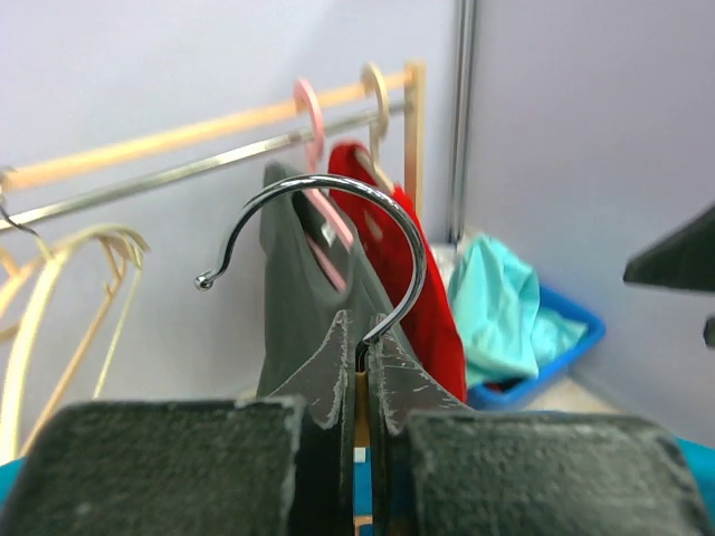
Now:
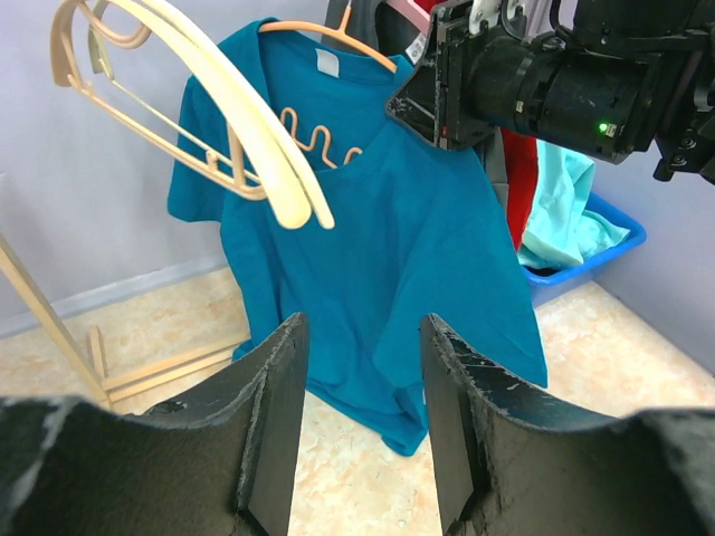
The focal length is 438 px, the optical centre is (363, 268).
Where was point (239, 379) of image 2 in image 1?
on the gripper
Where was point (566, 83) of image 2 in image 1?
moved
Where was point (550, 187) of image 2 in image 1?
[494, 300]
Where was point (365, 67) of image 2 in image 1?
moved
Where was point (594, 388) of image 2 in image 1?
hidden
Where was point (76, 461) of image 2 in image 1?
on the gripper
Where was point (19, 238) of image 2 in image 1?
out of view
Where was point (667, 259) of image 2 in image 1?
[631, 350]
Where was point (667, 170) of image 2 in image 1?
moved
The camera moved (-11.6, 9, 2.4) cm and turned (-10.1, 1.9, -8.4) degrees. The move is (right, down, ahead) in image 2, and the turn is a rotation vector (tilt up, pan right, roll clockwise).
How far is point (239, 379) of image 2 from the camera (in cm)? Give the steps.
Same point in image 1: it moves with the camera, so can't triangulate
Depth by eye ≈ 9.1 cm
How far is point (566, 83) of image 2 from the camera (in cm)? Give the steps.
Same point in image 1: it moved, so can't triangulate
Depth by eye ≈ 25.6 cm
